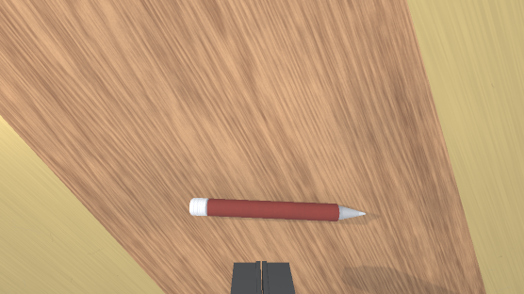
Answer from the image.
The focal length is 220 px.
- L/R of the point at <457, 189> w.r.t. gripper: right
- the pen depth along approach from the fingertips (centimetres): 2.2
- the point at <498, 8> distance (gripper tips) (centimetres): 17.0
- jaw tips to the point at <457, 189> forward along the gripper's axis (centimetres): 2.9
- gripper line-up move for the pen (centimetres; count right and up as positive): (0.6, 2.5)
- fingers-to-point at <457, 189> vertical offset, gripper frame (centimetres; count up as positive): 3.5
